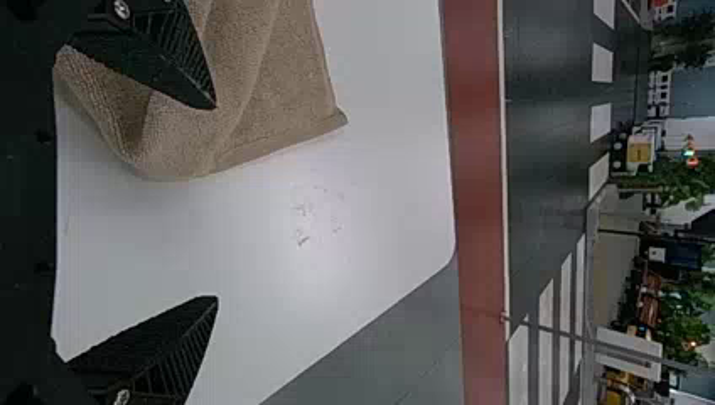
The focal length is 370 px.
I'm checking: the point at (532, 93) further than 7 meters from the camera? no
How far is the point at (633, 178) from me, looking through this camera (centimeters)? 725.5 centimeters
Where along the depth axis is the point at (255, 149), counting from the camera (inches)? 13.1 inches
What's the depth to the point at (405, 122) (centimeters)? 51.2 centimeters
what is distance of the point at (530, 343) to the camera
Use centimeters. 389.9 centimeters
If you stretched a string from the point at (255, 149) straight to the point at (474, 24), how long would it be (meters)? 2.534 meters
